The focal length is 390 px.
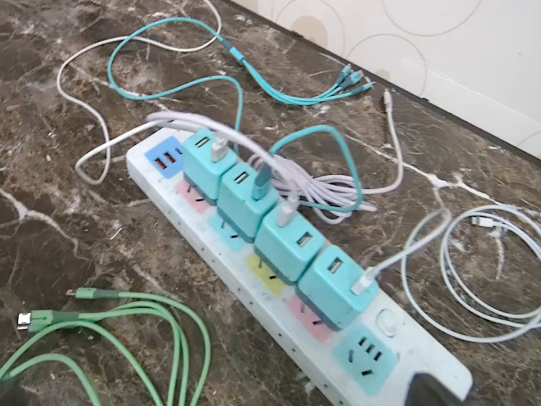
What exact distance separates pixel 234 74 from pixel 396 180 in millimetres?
208

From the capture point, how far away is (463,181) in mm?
432

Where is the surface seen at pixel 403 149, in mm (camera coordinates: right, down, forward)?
(139, -56, 439)

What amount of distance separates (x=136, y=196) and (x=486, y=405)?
31.2 centimetres

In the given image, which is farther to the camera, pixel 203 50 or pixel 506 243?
pixel 203 50

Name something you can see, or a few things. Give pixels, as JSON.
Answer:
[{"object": "long power strip", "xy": [434, 366]}]

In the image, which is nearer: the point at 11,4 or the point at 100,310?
the point at 100,310

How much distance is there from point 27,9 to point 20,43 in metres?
0.06

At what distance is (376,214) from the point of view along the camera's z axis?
38.7cm

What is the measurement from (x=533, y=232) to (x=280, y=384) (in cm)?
28.9

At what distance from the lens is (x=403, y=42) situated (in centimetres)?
49.4

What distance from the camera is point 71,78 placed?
39.5 centimetres

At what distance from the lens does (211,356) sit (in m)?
0.29

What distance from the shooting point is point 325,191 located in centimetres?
35.9

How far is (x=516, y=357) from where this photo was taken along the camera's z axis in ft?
1.13

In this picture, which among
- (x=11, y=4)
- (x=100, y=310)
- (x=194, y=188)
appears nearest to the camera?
(x=100, y=310)

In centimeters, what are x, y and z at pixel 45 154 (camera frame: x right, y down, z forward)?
(-21.5, -4.4, 34.1)

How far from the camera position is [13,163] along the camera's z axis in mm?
330
